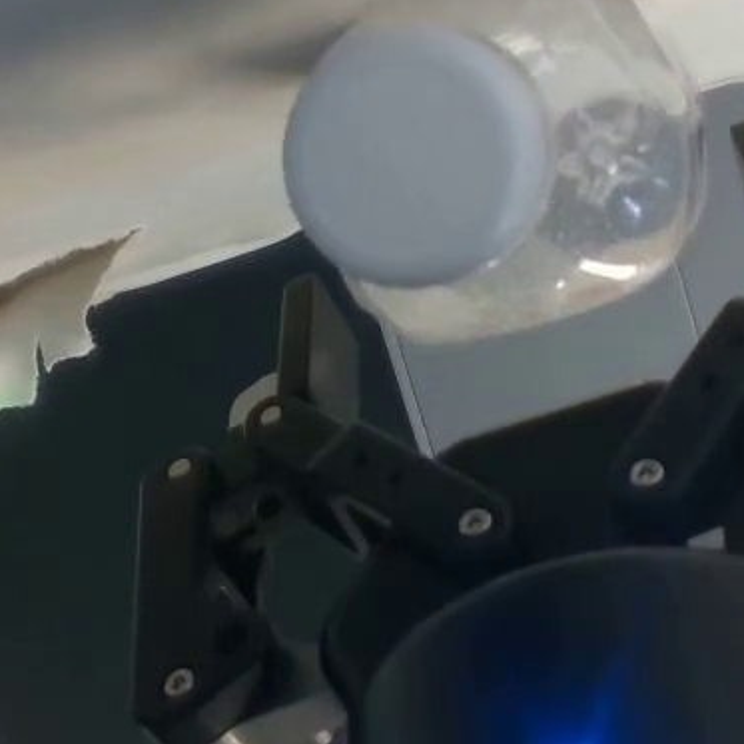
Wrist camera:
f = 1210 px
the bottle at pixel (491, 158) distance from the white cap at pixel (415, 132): 1.0 centimeters.
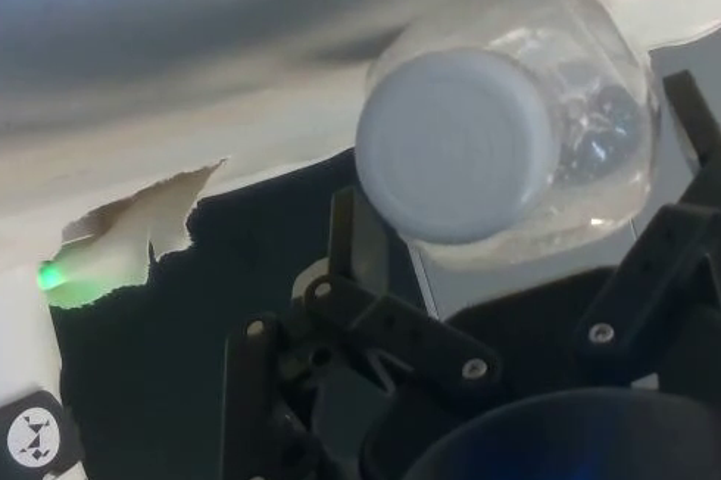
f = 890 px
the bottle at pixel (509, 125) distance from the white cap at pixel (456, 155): 1.0 centimeters.
